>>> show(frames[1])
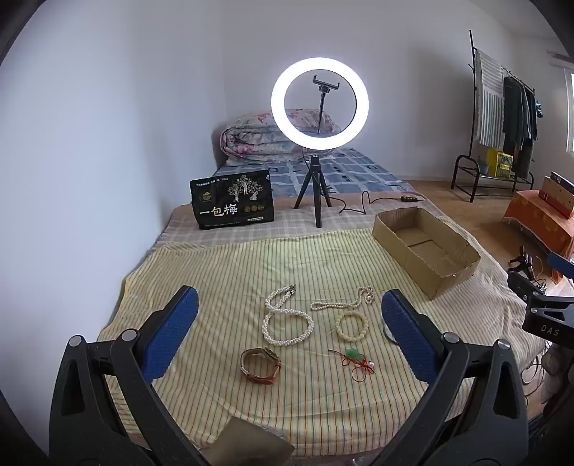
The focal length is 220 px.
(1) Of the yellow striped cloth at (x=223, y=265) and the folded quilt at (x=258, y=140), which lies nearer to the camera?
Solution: The yellow striped cloth.
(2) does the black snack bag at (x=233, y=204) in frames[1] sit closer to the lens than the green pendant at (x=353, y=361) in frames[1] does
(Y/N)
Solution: N.
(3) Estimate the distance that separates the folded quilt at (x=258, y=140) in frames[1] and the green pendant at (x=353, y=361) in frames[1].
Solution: About 124.3 centimeters.
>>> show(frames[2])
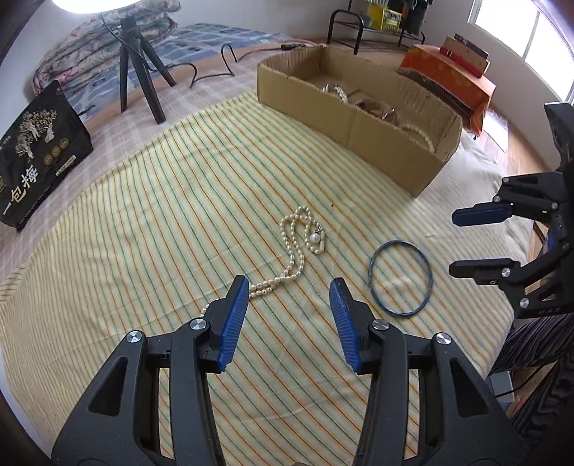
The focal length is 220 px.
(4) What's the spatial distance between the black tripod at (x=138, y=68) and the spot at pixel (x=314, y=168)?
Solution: About 30.9 centimeters.
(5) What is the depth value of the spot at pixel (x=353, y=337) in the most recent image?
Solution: About 7.1 centimeters.
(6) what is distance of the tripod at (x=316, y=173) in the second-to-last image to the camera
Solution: About 62.4 centimeters.
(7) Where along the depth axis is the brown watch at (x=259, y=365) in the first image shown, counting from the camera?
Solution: About 28.4 centimeters.
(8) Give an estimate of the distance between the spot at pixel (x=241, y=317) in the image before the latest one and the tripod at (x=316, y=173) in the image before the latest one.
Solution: About 43.9 centimeters.
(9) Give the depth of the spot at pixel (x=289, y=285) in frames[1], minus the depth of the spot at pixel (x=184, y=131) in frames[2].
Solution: 18.2 centimeters.
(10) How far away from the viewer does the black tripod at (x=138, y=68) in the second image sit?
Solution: About 20.9 centimeters.
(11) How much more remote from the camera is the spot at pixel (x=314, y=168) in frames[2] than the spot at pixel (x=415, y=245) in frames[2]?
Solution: About 3.1 centimeters.
